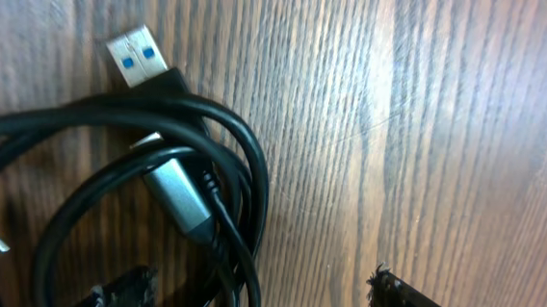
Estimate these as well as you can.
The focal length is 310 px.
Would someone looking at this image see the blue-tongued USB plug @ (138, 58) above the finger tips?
Yes
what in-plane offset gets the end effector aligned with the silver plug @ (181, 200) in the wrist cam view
Left: 2.2 centimeters, up: 2.8 centimeters
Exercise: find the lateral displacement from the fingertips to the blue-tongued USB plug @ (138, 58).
Left: 3.4 centimeters
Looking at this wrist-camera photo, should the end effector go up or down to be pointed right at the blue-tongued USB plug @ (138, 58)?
Up
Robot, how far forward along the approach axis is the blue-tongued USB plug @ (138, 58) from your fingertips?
1.8 centimeters
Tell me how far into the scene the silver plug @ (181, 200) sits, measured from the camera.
8.5 centimeters
